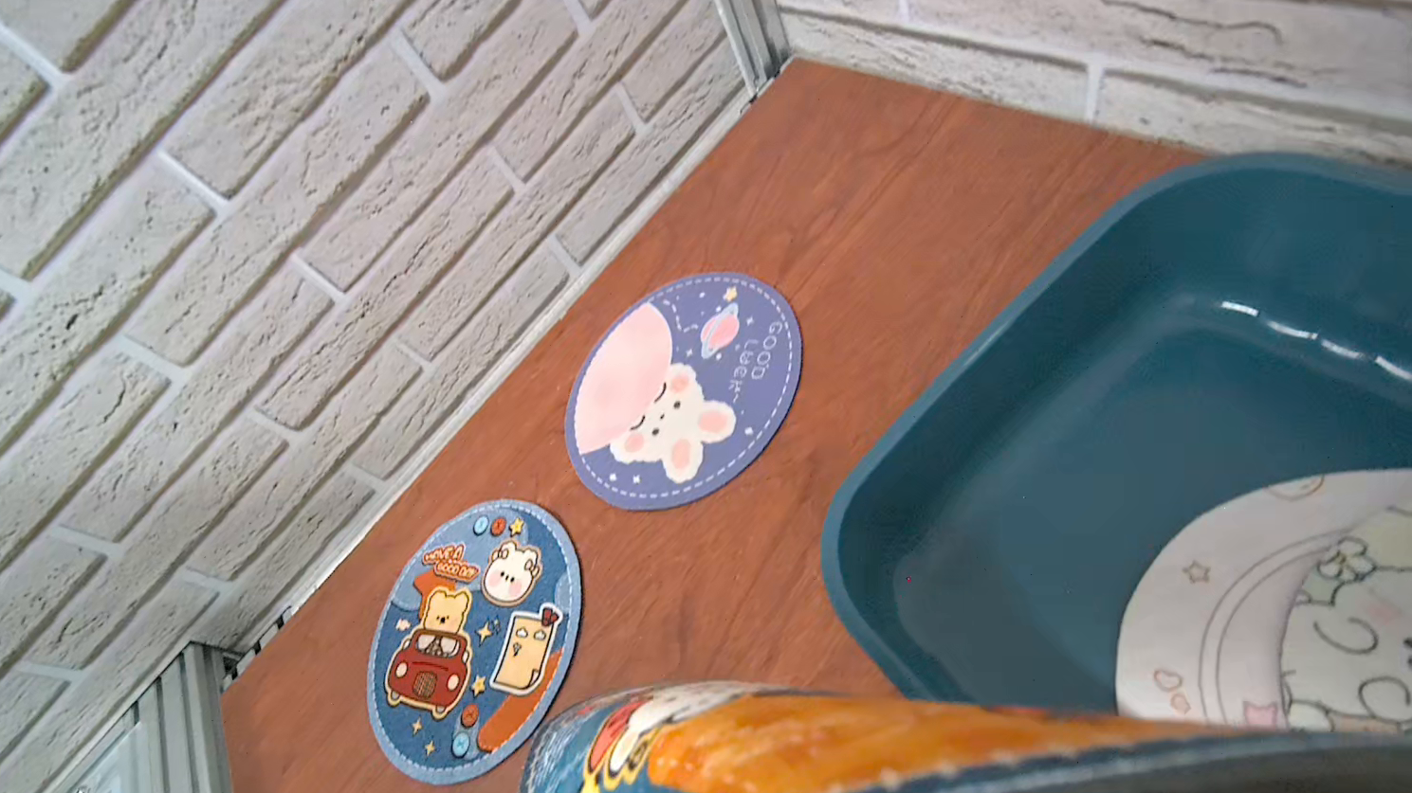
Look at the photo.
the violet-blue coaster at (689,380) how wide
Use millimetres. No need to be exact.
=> 175 mm
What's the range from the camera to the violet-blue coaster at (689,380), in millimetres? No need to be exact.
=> 434 mm
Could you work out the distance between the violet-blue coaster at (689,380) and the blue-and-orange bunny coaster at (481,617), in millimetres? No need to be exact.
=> 208 mm
